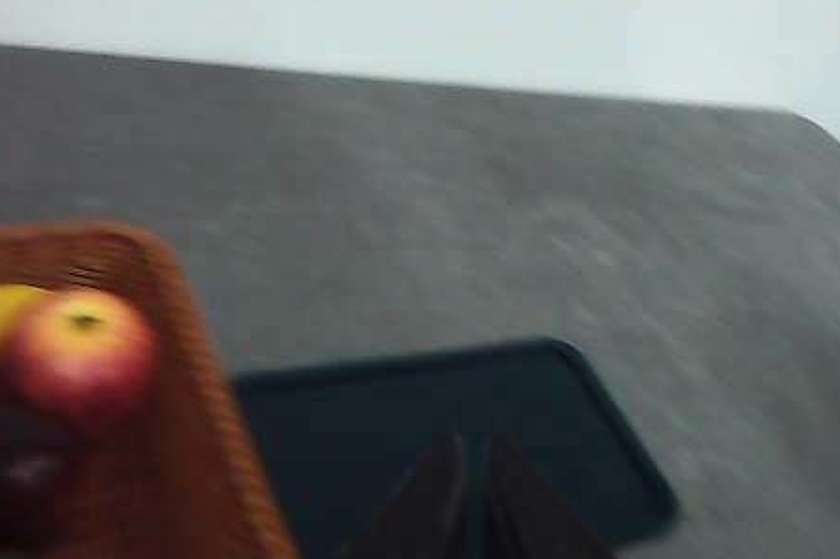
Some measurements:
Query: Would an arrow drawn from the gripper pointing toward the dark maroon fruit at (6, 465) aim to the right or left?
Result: Left.
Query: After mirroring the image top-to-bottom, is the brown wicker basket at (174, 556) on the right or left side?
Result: Left.
